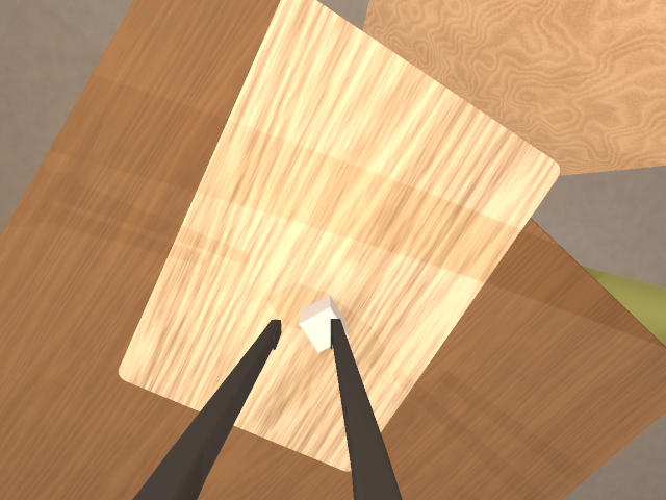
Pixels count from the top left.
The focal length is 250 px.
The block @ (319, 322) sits 199 mm from the camera.
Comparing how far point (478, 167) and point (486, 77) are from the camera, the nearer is point (478, 167).
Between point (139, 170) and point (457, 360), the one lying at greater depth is point (457, 360).
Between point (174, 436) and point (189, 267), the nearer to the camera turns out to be point (189, 267).
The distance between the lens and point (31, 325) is 224 mm.
